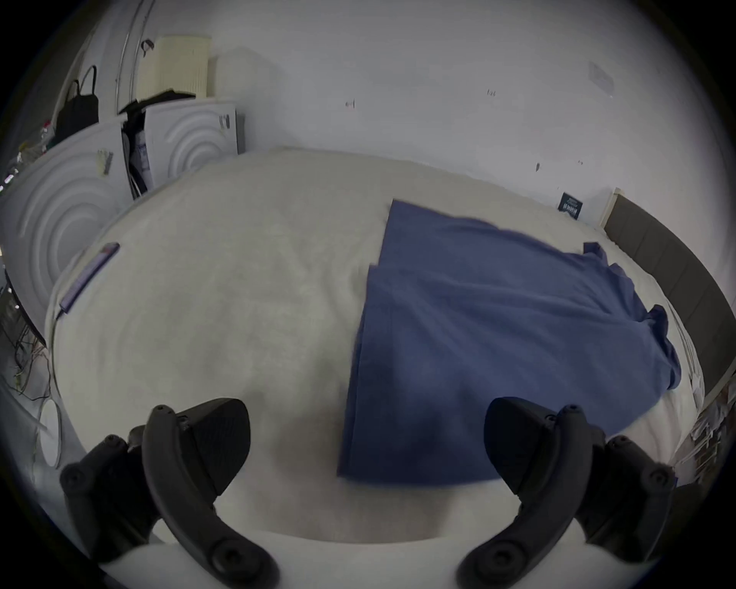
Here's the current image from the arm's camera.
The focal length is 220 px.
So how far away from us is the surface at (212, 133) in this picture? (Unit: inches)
around 26 inches

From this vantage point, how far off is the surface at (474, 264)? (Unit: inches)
around 9 inches

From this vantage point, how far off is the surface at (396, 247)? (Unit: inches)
around 9 inches

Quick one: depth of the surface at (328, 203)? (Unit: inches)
around 12 inches

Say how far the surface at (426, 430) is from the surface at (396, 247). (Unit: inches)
around 7 inches

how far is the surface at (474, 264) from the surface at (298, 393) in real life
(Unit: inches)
around 9 inches

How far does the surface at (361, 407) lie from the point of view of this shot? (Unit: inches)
around 4 inches

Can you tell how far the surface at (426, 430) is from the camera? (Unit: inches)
around 4 inches

